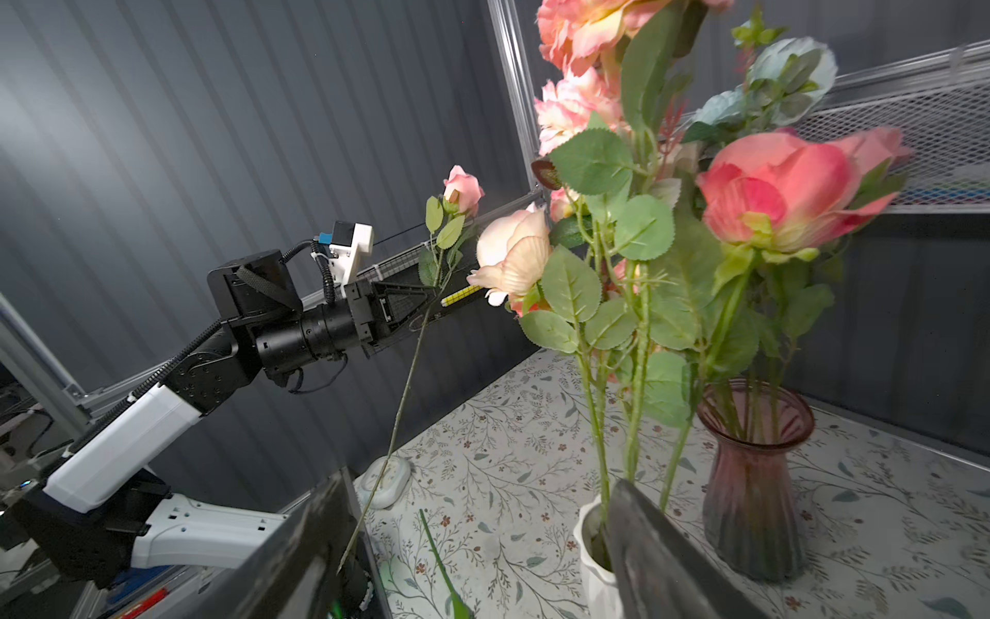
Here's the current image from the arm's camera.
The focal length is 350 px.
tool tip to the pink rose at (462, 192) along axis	40 cm.
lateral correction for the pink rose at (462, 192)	Left.
